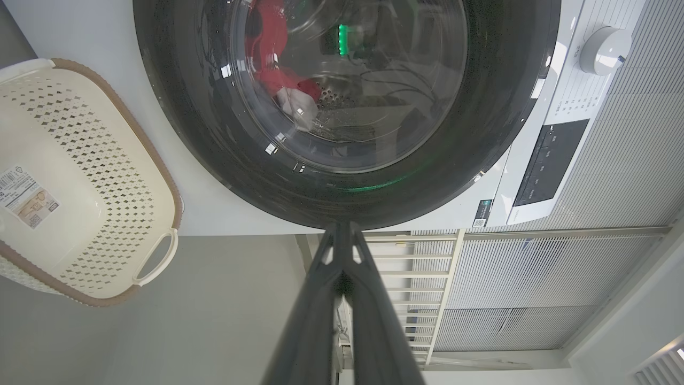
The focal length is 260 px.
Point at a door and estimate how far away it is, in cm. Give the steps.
Location: (214, 149)
Opposite edges: (165, 114), (524, 114)
Size in the image = 524 - 165 = 359 px
True size ~ 46.4 cm
Depth = focal length * true size / size in the image = 260 * 46.4 / 359 = 33.6 cm
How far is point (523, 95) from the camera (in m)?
0.305
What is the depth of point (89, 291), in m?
0.334
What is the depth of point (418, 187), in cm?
39.4
